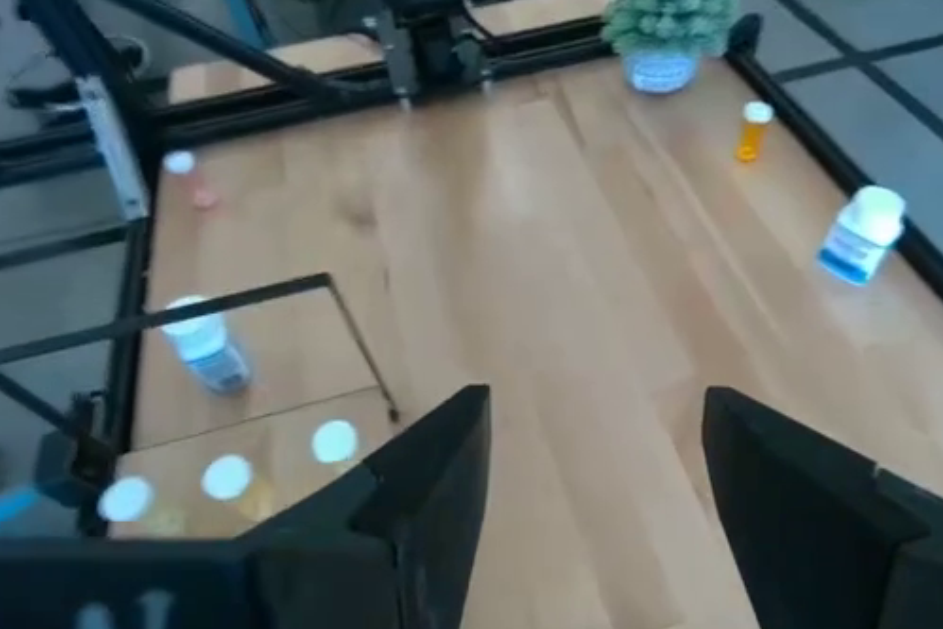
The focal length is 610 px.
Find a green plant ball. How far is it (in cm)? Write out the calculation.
Location: (675, 17)
Endpoints: (603, 35), (730, 35)
Size in pixels = 730 - 603 = 127 px
Actual size ~ 14.4 cm
Depth = focal length * actual size / size in pixels = 610 * 14.4 / 127 = 69.2 cm
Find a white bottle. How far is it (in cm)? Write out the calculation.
Location: (864, 233)
Endpoints: (838, 276), (891, 189)
Size in pixels = sqrt((891 - 838)**2 + (276 - 189)**2) = 102 px
Actual size ~ 9.0 cm
Depth = focal length * actual size / size in pixels = 610 * 9.0 / 102 = 53.8 cm
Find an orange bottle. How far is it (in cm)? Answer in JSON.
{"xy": [753, 133], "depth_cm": 64.7}
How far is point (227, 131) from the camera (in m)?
0.737
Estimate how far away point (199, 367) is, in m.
0.491
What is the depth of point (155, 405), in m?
0.526
